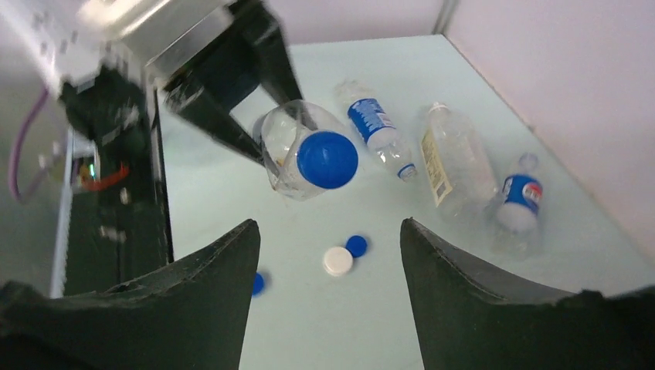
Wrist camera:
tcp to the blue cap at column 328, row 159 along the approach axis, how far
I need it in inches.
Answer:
1.3in
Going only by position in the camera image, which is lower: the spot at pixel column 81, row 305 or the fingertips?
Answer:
the spot at pixel column 81, row 305
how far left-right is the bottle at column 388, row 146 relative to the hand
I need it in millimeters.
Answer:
96mm to the right
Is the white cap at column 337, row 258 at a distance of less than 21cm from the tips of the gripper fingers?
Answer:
no
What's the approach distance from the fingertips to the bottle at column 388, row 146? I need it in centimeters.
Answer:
31.7cm
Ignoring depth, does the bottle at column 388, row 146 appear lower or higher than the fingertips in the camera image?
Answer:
higher
